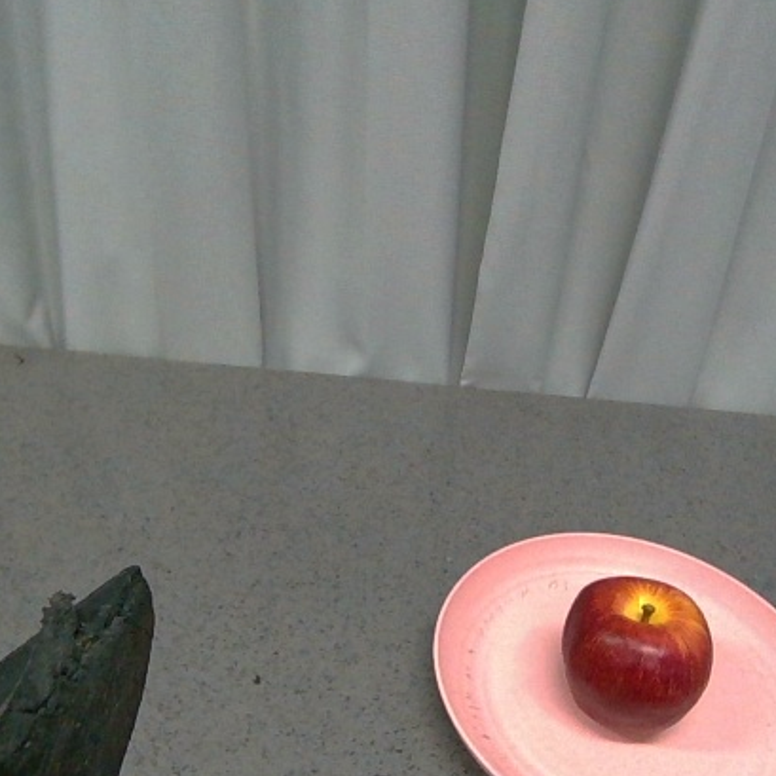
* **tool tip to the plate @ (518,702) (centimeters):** 35.9
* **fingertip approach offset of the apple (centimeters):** 20.2
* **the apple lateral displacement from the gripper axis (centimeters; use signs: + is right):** 11.6
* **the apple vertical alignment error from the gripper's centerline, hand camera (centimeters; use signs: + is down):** 20.9
